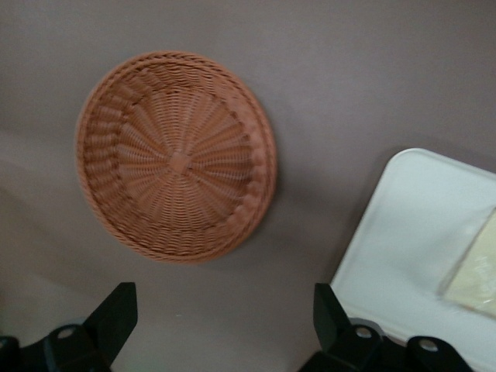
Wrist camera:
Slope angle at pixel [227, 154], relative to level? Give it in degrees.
1
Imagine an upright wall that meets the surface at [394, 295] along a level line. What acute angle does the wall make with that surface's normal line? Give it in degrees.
1
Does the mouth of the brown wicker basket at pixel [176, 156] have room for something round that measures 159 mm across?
Yes.
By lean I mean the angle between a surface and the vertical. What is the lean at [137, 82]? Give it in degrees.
30
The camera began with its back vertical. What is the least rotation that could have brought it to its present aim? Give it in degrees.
74
